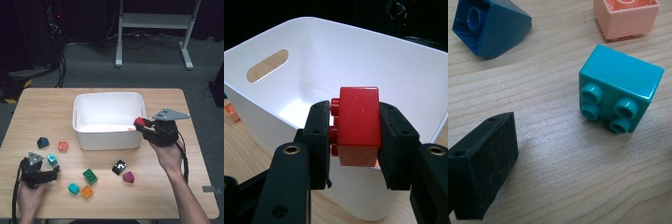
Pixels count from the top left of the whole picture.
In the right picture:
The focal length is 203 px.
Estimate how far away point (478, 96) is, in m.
0.118
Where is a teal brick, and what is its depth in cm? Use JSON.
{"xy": [620, 93], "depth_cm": 8.3}
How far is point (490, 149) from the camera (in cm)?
6.7
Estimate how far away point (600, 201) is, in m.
0.091
